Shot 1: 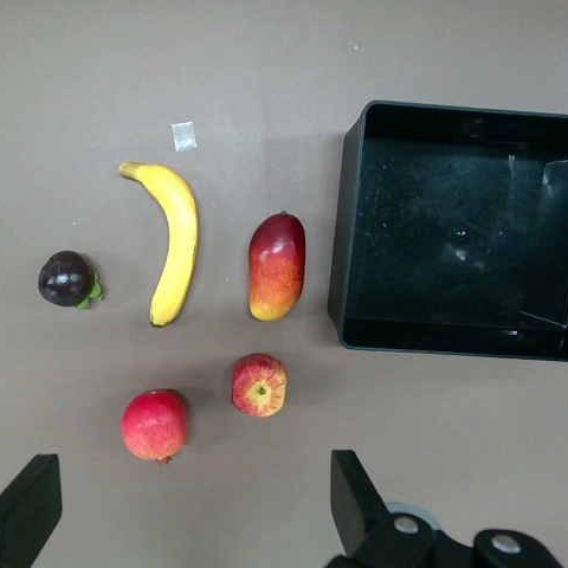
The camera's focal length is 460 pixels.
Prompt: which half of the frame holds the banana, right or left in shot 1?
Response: left

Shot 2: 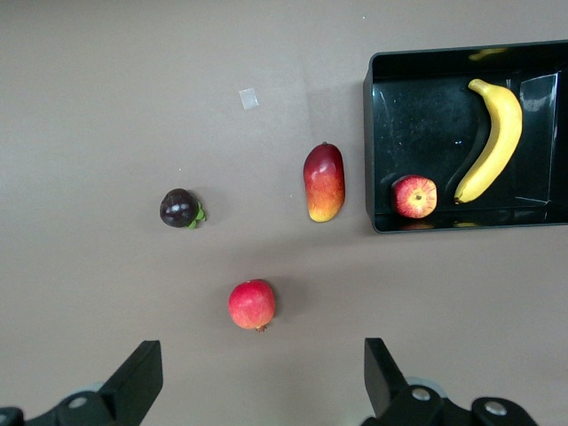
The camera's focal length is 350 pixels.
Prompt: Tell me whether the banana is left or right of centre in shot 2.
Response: right

